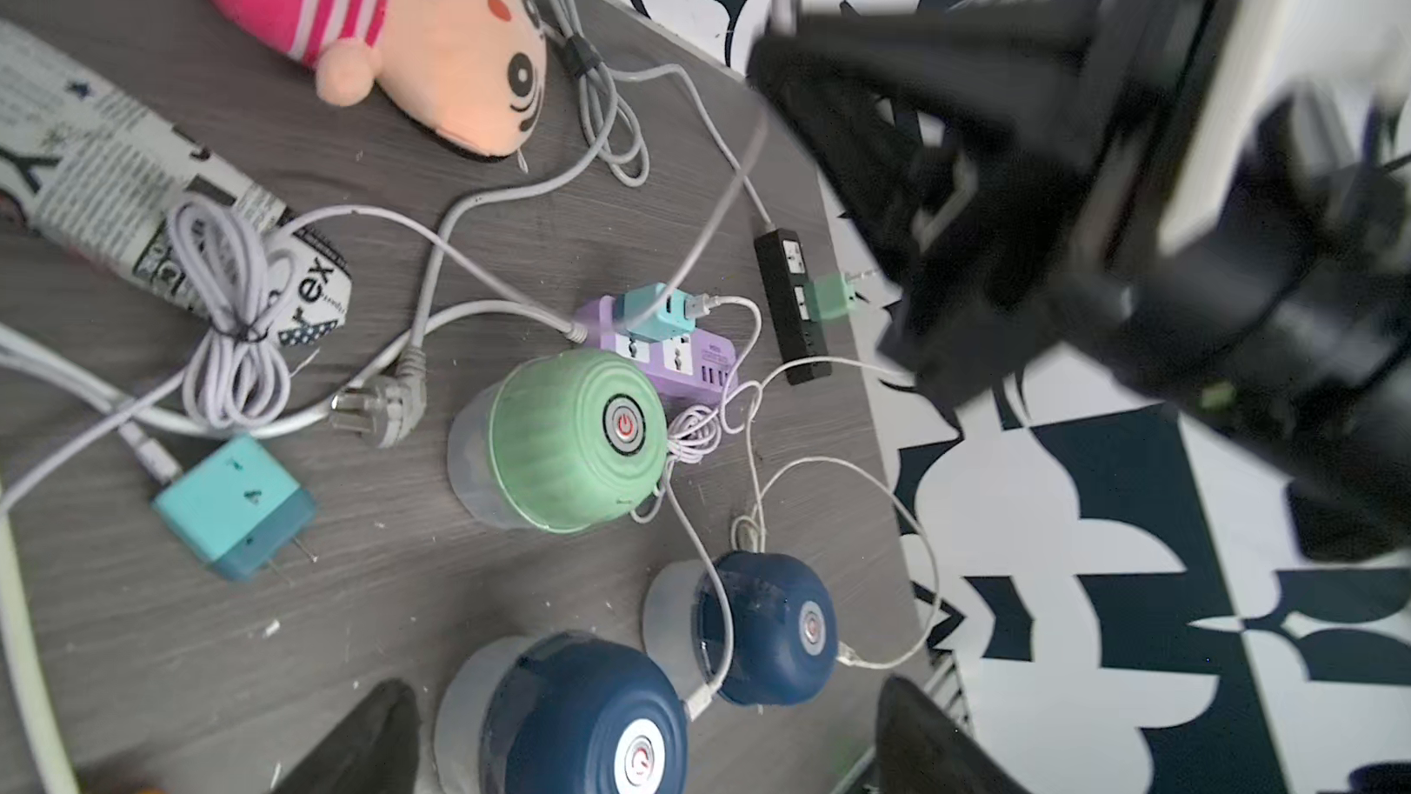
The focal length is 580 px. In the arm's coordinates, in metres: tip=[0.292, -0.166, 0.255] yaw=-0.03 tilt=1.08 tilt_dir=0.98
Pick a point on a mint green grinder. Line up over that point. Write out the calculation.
Mint green grinder: pixel (557, 439)
Spot straight below the gripper: (251, 666)
Gap right in the picture ≈ 0.081 m
Gap up in the picture ≈ 0.089 m
Picture right, in the arm's axes = (cos(yaw), sin(yaw)) = (cos(-0.03), sin(-0.03)) = (1.000, -0.030)
Picture up, in the arm's axes = (-sin(yaw), cos(yaw)) = (0.030, 1.000)
Move = gap right × picture right + gap up × picture up = 0.081 × (1.000, -0.030) + 0.089 × (0.030, 1.000) = (0.084, 0.087) m
New position = tip + move = (0.292, -0.166) + (0.084, 0.087) = (0.376, -0.079) m
Distance to move = √(0.084² + 0.087²) = 0.121 m
Already lined up (within 0.02 m)? 0.121 ≥ 0.02, so no
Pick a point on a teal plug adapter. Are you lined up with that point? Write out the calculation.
Teal plug adapter: pixel (238, 508)
Spot straight below the gripper: (251, 666)
Gap right in the picture ≈ -0.023 m
Gap up in the picture ≈ 0.057 m
Picture right, in the arm's axes = (cos(yaw), sin(yaw)) = (cos(-0.03), sin(-0.03)) = (1.000, -0.030)
Picture up, in the arm's axes = (-sin(yaw), cos(yaw)) = (0.030, 1.000)
Move = gap right × picture right + gap up × picture up = -0.023 × (1.000, -0.030) + 0.057 × (0.030, 1.000) = (-0.021, 0.058) m
New position = tip + move = (0.292, -0.166) + (-0.021, 0.058) = (0.271, -0.108) m
Distance to move = √((-0.021)² + 0.058²) = 0.062 m
Lined up (within 0.02 m)? 0.062 ≥ 0.02, so no
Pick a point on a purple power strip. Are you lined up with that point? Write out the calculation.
Purple power strip: pixel (684, 363)
Spot straight below the gripper: (251, 666)
Gap right in the picture ≈ 0.257 m
Gap up in the picture ≈ 0.201 m
Picture right, in the arm's axes = (cos(yaw), sin(yaw)) = (cos(-0.03), sin(-0.03)) = (1.000, -0.030)
Picture up, in the arm's axes = (-sin(yaw), cos(yaw)) = (0.030, 1.000)
Move = gap right × picture right + gap up × picture up = 0.257 × (1.000, -0.030) + 0.201 × (0.030, 1.000) = (0.263, 0.193) m
New position = tip + move = (0.292, -0.166) + (0.263, 0.193) = (0.555, 0.027) m
Distance to move = √(0.263² + 0.193²) = 0.326 m
Lined up (within 0.02 m)? 0.326 ≥ 0.02, so no
